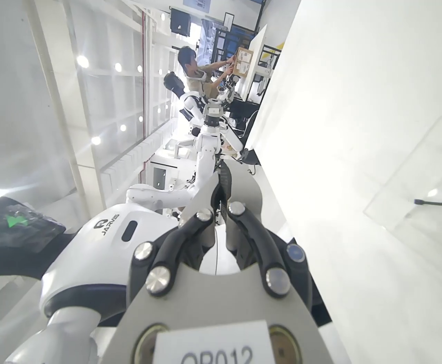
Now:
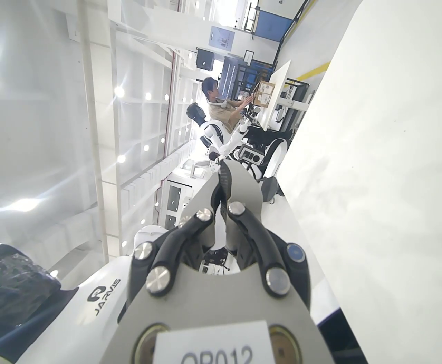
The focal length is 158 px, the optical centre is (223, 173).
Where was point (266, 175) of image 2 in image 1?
[246, 147]
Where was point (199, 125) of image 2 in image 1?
[179, 97]
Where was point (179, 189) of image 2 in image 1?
[164, 170]
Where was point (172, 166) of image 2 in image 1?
[154, 147]
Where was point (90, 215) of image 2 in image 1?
[70, 202]
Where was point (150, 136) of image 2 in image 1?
[126, 114]
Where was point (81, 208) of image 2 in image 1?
[59, 195]
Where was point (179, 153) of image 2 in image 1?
[160, 133]
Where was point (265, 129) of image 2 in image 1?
[244, 100]
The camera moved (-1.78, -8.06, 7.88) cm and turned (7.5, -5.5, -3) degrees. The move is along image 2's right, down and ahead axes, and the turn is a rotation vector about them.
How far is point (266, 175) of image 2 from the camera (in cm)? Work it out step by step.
Same point in image 1: (246, 147)
Lens distortion: small
Without the rotation = (246, 147) rotated by (-7.5, 5.5, 3) degrees = (262, 169)
Disparity in y = 169 − 175 = -6 px, too small to triangulate
Depth by eye ≈ 206.5 cm
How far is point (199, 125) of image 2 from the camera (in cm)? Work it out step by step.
Same point in image 1: (179, 97)
Lens distortion: small
Without the rotation = (179, 97) rotated by (-7.5, 5.5, 3) degrees = (200, 121)
Disparity in y = 121 − 125 = -4 px, too small to triangulate
Depth by eye ≈ 181.0 cm
